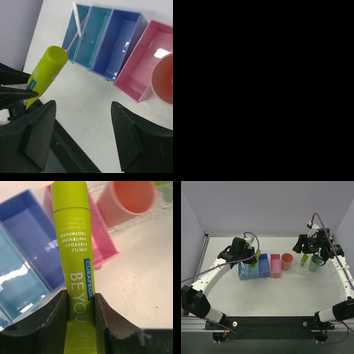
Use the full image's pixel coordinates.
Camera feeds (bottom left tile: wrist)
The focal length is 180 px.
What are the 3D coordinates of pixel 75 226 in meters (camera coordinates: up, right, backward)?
(0.029, -0.008, -0.129)

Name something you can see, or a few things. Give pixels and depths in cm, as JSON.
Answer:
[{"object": "blue bins", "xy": [12, 265], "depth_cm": 34.2}]

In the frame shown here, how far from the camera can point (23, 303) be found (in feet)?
1.122

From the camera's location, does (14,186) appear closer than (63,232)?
No

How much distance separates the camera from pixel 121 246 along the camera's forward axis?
431 mm

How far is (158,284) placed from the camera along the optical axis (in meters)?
0.456

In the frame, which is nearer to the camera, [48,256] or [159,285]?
[48,256]

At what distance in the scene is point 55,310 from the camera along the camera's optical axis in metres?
0.098

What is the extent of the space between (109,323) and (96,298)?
44 millimetres

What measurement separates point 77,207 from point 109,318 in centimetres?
8.3

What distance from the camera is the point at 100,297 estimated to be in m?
0.125

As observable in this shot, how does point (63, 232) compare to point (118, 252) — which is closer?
point (63, 232)

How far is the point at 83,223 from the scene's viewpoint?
0.432ft

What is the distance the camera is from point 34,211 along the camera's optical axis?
34.4 cm

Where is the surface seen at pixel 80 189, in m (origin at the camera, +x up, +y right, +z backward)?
(0.057, -0.005, -0.131)

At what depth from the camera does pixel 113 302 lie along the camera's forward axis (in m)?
0.410

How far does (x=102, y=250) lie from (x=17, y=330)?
1.089 ft

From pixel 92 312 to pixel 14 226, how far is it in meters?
0.286
